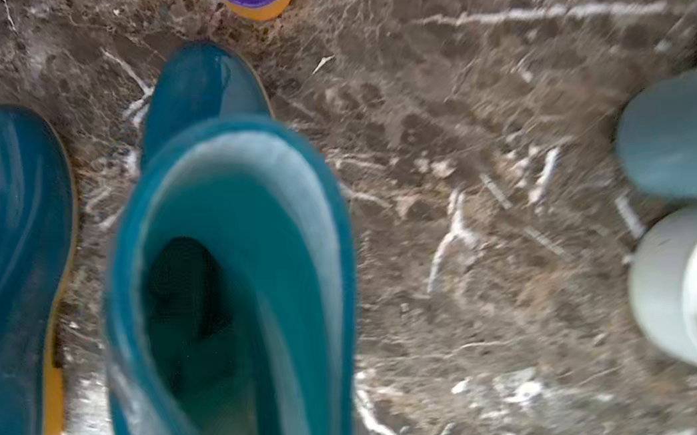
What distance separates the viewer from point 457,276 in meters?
0.34

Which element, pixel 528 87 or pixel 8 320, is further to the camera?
pixel 528 87

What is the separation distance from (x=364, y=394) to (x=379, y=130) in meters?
0.18

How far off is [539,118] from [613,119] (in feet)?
0.17

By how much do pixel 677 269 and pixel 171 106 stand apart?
0.33 metres

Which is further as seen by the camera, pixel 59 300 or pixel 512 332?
pixel 512 332

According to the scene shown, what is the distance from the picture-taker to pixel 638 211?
1.210 feet

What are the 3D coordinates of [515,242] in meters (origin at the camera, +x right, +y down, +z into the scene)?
(0.114, 0.018, 0.353)

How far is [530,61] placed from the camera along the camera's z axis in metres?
0.36

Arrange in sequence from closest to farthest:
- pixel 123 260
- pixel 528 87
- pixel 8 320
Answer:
1. pixel 123 260
2. pixel 8 320
3. pixel 528 87

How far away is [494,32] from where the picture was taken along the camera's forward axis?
0.35 meters

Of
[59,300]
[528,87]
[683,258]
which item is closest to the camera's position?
[59,300]

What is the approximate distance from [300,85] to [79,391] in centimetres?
26.4

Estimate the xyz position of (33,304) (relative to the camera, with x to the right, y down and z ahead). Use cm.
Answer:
(-19.7, 5.1, 24.4)

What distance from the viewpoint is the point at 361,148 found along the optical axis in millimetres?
333

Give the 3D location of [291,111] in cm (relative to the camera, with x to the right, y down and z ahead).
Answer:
(-4.3, -7.0, 32.3)

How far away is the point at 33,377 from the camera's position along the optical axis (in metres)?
0.24

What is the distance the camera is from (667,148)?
0.32 metres

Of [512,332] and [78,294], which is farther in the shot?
[512,332]

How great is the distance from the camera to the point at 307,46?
32.6cm

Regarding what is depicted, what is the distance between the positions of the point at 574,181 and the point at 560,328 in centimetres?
9.8

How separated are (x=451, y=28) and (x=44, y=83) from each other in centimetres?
29.4

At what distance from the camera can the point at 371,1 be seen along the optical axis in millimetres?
335
